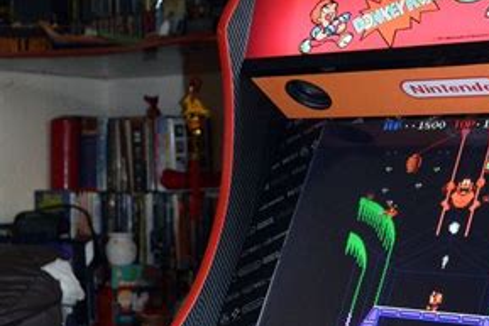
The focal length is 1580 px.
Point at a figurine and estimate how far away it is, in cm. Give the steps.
Location: (195, 117)
Edge pixels: (193, 76), (197, 157)
Size in the image = sqrt((197 - 193)^2 + (157 - 76)^2) = 81 px
Real size ≈ 16.5 cm
Depth = focal length * real size / size in the image = 1580 * 16.5 / 81 = 321.9 cm
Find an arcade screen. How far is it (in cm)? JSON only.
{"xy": [461, 266], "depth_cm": 155.1}
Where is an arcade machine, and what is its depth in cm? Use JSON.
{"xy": [459, 321], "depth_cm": 152.7}
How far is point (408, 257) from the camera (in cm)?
158.3
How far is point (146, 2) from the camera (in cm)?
351.9
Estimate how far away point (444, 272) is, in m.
1.56
